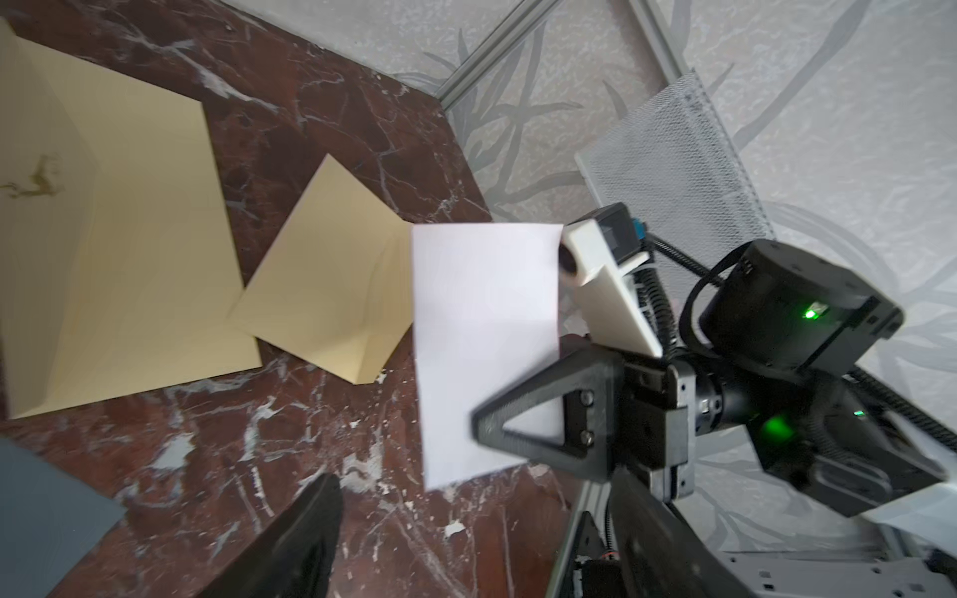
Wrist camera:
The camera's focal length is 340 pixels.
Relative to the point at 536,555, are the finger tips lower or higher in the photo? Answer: Higher
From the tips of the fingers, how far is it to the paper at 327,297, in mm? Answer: About 265 millimeters
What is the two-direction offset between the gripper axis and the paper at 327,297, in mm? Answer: Left: 140 millimeters, down: 55 millimeters
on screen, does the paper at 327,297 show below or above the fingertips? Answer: Above
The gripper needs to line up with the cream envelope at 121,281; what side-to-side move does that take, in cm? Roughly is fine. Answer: Left: 22 centimeters
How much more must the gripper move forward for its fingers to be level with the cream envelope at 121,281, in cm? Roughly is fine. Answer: About 13 centimeters
